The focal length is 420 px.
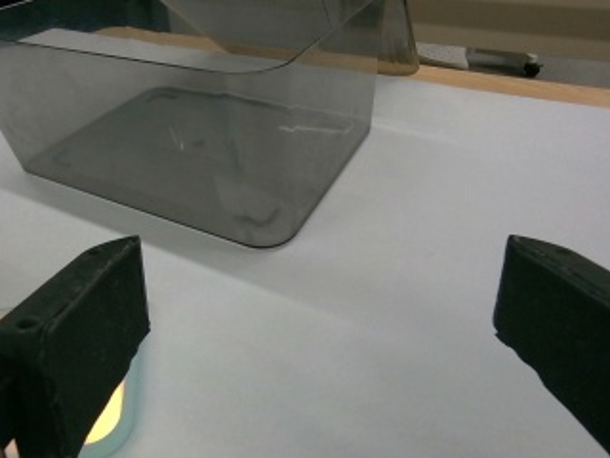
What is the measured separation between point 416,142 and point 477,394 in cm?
19.3

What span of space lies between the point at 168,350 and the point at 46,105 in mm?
156

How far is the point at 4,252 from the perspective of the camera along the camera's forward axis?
0.746 feet

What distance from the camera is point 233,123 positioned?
177 millimetres

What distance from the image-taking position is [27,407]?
0.198ft

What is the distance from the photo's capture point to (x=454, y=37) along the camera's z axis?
1.289 meters

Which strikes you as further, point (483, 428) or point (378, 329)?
point (378, 329)

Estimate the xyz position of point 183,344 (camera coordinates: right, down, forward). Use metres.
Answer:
(-0.054, 0.051, 0.182)

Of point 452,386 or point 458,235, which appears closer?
point 452,386

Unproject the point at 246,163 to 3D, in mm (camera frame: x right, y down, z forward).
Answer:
(-27, -31, 192)

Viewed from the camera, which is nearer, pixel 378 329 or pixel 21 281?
pixel 378 329

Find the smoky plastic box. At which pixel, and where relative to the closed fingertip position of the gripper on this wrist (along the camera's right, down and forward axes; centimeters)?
[170,124], offset (-6.6, -5.7, 7.9)

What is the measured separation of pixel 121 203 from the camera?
256 millimetres

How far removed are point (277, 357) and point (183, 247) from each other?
8.9 cm

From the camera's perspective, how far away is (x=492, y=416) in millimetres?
157

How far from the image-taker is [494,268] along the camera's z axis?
21.3 cm

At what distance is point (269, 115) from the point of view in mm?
177

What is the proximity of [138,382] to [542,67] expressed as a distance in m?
2.024
